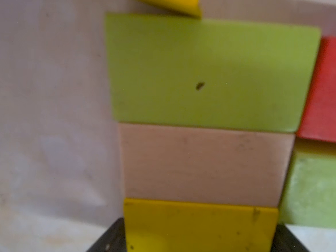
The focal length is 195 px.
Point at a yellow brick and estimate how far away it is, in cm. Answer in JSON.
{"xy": [200, 235], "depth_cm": 7.8}
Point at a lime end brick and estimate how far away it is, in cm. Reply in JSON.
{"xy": [209, 74], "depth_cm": 5.7}
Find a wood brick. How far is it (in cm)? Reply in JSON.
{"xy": [203, 163], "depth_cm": 6.8}
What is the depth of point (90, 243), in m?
0.102
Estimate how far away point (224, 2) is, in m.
0.064
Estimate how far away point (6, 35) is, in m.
0.069
